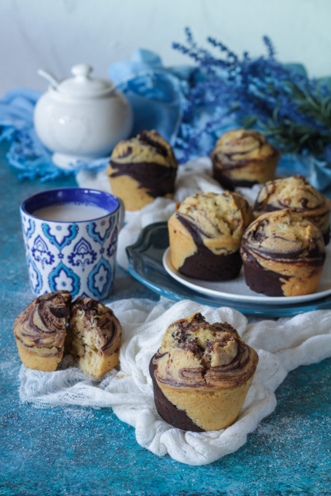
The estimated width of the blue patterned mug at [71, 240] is 0.074 m.
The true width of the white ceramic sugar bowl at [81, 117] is 0.115 m.
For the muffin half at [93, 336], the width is 0.041 m.
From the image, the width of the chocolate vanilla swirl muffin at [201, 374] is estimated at 0.071 m.
